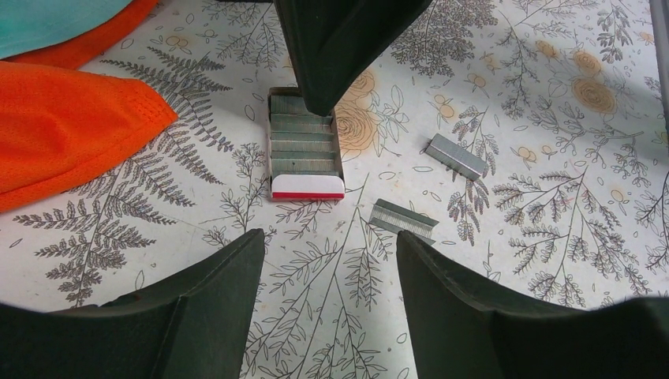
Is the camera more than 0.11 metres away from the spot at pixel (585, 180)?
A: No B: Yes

B

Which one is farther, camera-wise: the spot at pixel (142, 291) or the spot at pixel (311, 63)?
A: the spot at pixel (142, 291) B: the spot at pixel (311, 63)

B

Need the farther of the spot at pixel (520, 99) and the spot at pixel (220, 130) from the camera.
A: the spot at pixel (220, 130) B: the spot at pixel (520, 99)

B

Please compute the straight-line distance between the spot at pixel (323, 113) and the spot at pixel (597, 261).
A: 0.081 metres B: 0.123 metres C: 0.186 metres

C

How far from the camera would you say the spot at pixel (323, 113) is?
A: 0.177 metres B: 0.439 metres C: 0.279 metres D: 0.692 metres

A

